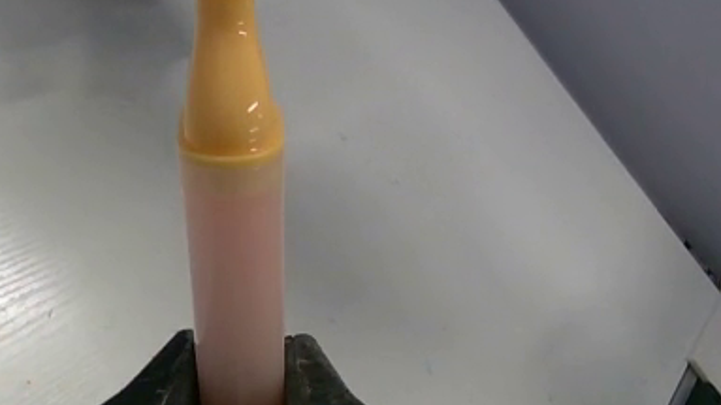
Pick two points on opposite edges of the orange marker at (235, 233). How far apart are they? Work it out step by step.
Physical span ≈ 1.4 cm
Endpoints: (189, 233), (283, 233)
Apparent span = 283 − 189 = 94 px
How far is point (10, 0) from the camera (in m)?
0.367
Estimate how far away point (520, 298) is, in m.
0.488
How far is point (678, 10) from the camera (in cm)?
63.7
